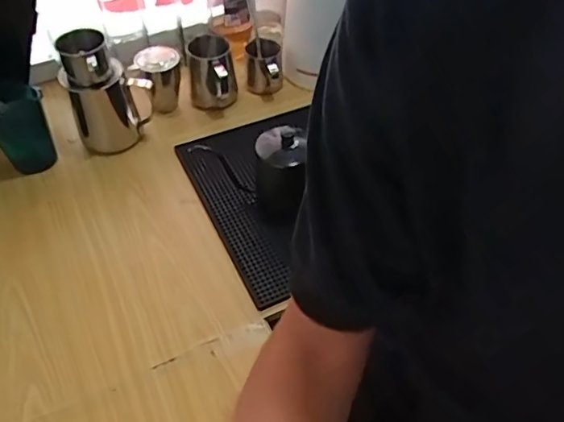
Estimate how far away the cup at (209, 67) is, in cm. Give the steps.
Opposite edges: (208, 33), (216, 109)
True size ≈ 11.7 cm
Size in the image = √((216 - 208)² + (109 - 33)²) = 76 px
Focal length ≈ 510 px
Distance from the camera = focal length · true size / size in the image = 510 · 11.7 / 76 = 78.5 cm
